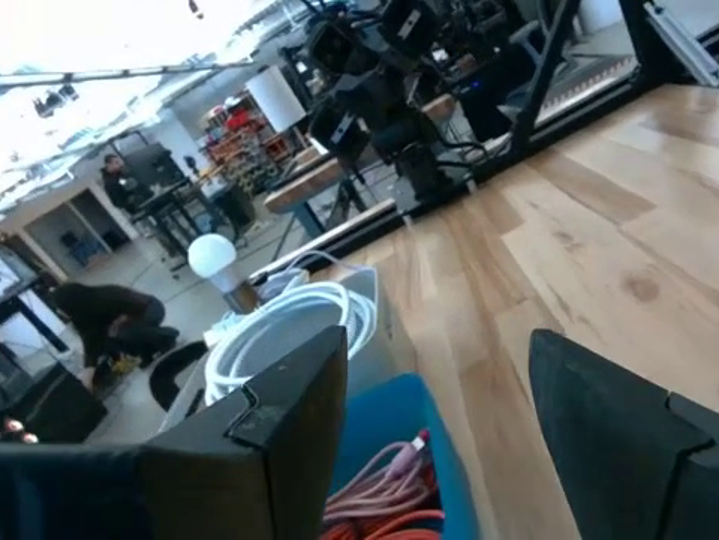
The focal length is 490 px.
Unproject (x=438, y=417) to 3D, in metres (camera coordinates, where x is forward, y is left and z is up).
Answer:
(0.278, -0.046, -0.086)

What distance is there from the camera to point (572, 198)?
0.54 metres

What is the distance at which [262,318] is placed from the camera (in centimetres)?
45.8

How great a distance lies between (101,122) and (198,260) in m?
5.49

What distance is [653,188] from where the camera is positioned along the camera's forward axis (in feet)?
1.51

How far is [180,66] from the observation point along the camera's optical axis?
17.404 ft

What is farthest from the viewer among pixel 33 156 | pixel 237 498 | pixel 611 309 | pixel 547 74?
pixel 33 156

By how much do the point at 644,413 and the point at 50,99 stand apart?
20.396 feet

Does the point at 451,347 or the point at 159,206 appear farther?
the point at 159,206

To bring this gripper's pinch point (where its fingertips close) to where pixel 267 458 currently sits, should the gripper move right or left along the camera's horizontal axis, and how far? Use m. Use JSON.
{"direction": "left", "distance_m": 0.030}

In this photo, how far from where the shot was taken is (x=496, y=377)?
1.198ft

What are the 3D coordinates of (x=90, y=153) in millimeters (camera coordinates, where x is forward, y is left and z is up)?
(5322, 2803, 1218)

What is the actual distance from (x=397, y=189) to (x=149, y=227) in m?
5.39

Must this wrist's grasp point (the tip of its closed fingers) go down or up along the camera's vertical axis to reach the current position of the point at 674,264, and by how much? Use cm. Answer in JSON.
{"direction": "up", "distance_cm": 2.4}

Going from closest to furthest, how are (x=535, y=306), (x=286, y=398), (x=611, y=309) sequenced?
(x=286, y=398), (x=611, y=309), (x=535, y=306)

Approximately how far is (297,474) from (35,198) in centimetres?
609.3

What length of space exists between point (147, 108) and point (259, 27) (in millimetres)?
1481

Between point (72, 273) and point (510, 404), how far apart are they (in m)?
5.84

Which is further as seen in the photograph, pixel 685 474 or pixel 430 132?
pixel 430 132

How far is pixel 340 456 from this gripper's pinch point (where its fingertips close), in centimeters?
24.3

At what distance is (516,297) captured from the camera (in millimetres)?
438

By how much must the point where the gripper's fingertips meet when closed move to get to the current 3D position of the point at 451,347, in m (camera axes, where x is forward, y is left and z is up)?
(0.323, -0.064, -0.049)

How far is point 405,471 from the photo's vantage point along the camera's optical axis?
280 millimetres

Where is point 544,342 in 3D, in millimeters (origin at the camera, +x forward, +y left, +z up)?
(96, -38, -15)

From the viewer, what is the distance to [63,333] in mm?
4435

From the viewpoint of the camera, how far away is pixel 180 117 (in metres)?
5.45

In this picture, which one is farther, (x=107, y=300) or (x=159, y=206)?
(x=159, y=206)
